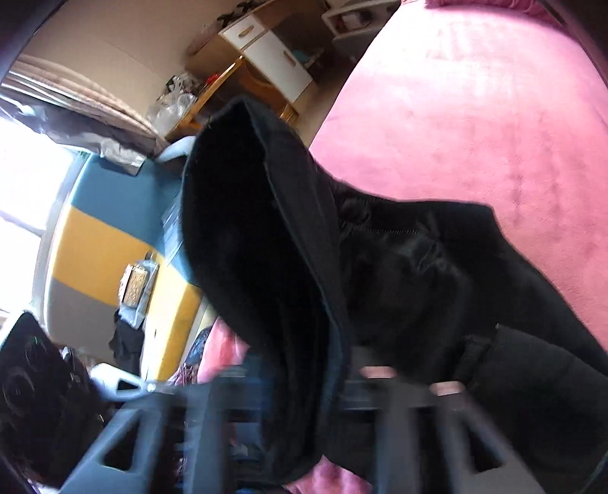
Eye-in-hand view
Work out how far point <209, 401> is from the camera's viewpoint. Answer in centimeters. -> 6.3 centimeters from the camera.
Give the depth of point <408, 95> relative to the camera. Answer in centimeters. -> Depth: 22.3 centimeters.
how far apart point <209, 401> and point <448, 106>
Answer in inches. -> Around 12.8 inches, point to point.
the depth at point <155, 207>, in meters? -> Somewhere near 0.843 meters.
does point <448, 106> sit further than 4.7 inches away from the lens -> Yep
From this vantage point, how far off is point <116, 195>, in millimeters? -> About 728 millimeters from the camera.
